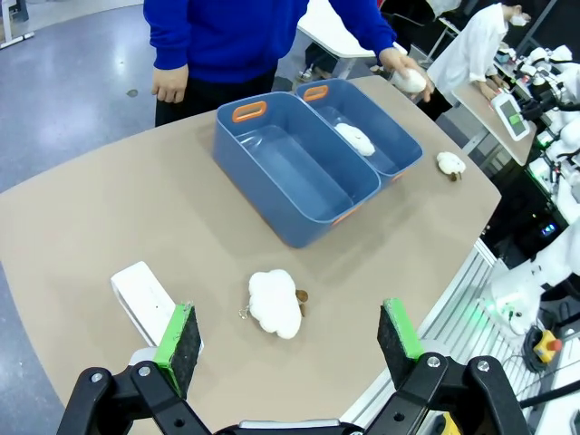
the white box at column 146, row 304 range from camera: 34.9 cm
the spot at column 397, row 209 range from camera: 69.0 cm
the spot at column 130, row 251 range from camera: 44.6 cm
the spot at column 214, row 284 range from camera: 46.6 cm
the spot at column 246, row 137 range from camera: 63.7 cm
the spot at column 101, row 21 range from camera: 224.2 cm
